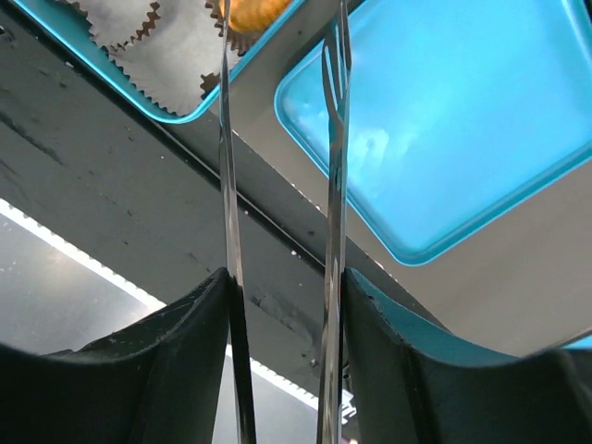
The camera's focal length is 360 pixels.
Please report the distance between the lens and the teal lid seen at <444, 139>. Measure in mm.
260 mm
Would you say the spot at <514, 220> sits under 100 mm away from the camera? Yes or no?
no
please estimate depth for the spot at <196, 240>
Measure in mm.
289 mm
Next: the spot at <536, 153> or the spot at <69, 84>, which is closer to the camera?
the spot at <69, 84>
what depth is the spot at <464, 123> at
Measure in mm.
255 mm
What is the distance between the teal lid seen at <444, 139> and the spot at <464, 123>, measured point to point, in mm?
17 mm
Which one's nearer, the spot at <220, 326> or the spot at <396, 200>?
the spot at <220, 326>
